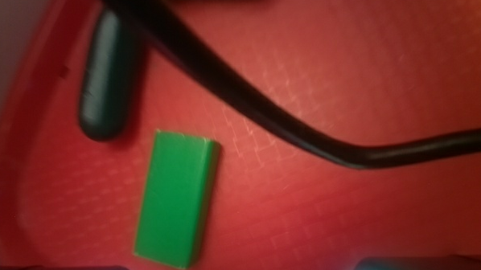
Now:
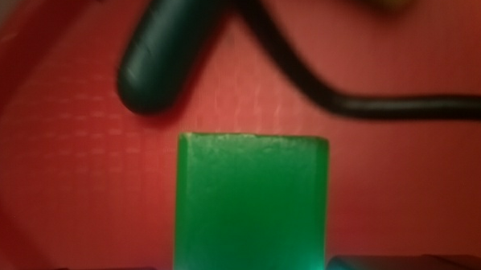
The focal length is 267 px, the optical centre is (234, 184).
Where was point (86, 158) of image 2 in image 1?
[84, 191]
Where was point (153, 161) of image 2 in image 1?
[129, 176]
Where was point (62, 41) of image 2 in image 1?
[46, 114]
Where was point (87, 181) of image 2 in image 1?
[89, 208]
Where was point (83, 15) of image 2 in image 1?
[54, 90]
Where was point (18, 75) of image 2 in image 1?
[24, 149]
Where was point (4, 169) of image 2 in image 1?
[33, 221]
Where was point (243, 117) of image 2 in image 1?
[183, 118]
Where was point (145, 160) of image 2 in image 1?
[124, 177]
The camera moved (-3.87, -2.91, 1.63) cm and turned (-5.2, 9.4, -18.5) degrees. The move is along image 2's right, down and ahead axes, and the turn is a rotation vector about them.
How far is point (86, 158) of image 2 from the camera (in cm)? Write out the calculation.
In image 1: (84, 191)
Lens distortion: small
Without the rotation = (84, 191) rotated by (5.2, -9.4, 18.5) degrees = (29, 105)
Disparity in x = 29 − 86 = -57 px
Pixels from centre = 29 − 234 = -205 px
Depth = (focal length × move right − pixels from centre × move ahead) / disparity = (267 × (-3.87) − (-205) × 1.63) / (-57) = (-1033.29 − (-334.15)) / (-57) = -699.14 / (-57) = 12.3 cm
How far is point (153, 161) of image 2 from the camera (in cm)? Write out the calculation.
In image 1: (129, 176)
Lens distortion: small
Without the rotation = (129, 176) rotated by (5.2, -9.4, 18.5) degrees = (86, 107)
Disparity in x = 86 − 153 = -67 px
Pixels from centre = 86 − 234 = -148 px
Depth = (focal length × move right − pixels from centre × move ahead) / disparity = (267 × (-3.87) − (-148) × 1.63) / (-67) = (-1033.29 − (-241.24)) / (-67) = -792.05 / (-67) = 11.8 cm
